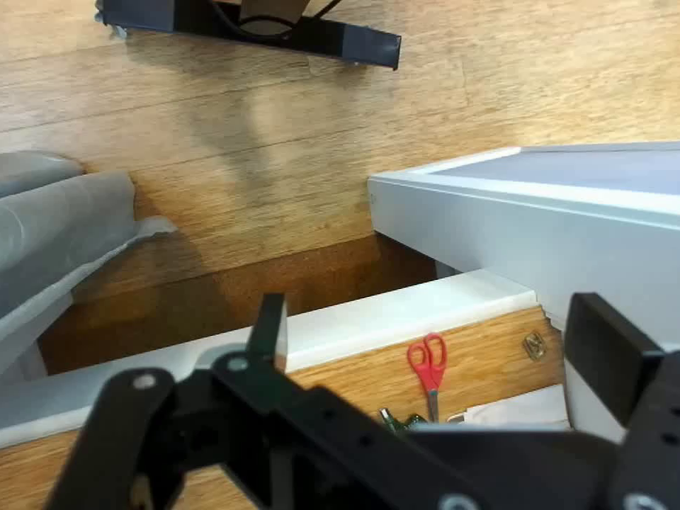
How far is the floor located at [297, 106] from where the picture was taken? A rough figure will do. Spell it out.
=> one hundred thirty-four centimetres
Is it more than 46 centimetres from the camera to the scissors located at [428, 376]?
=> yep
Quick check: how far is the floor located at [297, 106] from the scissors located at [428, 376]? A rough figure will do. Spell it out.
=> ninety centimetres
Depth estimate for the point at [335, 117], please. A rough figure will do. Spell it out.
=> one hundred thirty-six centimetres
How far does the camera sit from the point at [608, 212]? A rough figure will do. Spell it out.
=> fifty-three centimetres
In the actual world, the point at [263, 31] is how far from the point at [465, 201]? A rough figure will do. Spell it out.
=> sixty-nine centimetres
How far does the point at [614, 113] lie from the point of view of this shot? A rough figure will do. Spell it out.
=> one hundred fifty-five centimetres
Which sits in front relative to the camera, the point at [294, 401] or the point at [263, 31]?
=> the point at [294, 401]
